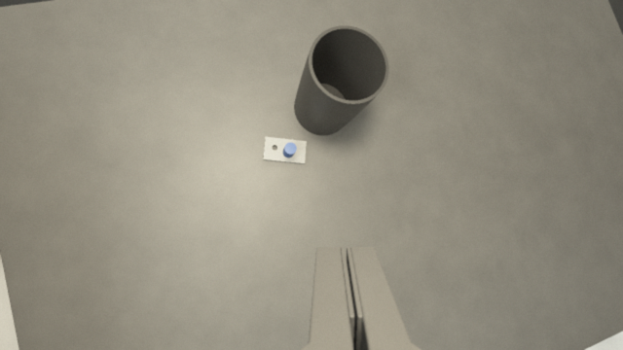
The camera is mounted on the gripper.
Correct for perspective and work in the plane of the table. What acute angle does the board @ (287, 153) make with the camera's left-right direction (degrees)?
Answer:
4
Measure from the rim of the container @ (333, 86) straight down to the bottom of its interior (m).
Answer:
0.161
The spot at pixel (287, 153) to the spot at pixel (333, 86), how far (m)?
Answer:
0.159
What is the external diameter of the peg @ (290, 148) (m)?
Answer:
0.019
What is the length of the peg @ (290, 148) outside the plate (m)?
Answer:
0.029
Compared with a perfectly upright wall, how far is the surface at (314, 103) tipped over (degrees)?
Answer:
1
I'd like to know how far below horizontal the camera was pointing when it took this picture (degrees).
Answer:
76
